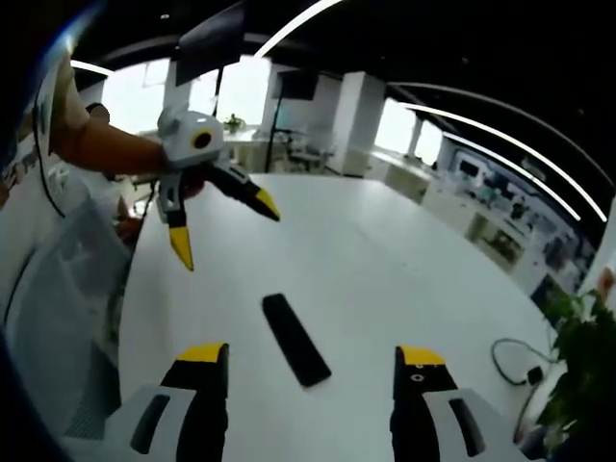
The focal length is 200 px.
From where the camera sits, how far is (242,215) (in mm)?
510

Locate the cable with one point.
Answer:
(515, 361)

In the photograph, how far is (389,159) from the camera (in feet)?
9.898

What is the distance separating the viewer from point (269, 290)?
331 mm

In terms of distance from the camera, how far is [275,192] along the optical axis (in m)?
0.680

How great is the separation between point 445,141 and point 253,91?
4395mm

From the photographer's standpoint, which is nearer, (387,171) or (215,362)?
(215,362)

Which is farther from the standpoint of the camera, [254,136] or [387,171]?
[387,171]

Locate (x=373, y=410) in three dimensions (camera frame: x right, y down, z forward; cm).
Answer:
(8.4, 21.3, 18.7)

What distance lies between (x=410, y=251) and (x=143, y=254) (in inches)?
26.25

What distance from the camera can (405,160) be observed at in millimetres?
3533

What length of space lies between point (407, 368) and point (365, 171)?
3694 mm

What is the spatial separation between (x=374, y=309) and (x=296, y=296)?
0.461ft

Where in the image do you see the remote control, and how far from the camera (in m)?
(295, 339), 0.255 m

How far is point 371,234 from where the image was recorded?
0.568 m

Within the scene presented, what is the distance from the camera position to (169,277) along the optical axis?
29.4cm

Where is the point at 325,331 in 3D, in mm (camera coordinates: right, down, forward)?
(26, 129, 284)

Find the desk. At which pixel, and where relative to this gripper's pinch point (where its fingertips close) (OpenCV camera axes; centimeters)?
(385, 260), offset (17.7, -1.7, 34.6)

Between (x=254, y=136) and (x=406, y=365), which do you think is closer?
(x=406, y=365)

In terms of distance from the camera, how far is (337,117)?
3405 millimetres
